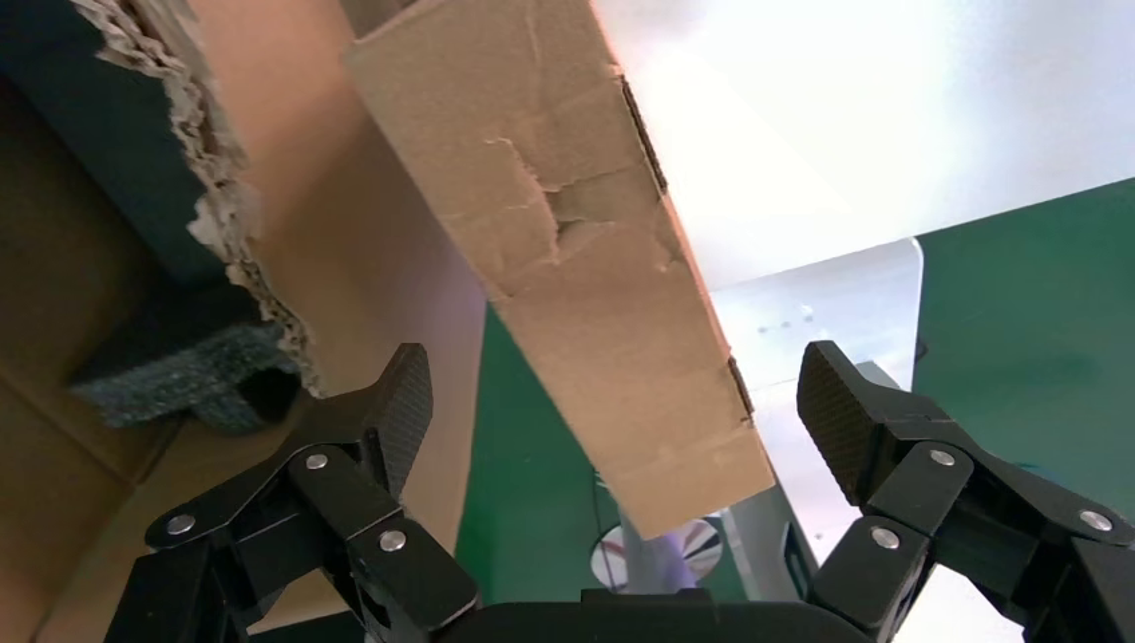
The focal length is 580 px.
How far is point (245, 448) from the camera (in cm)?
44.3
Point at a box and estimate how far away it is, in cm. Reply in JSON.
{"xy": [490, 83], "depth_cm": 12.4}
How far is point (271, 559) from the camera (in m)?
0.099
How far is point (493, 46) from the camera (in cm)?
12.0
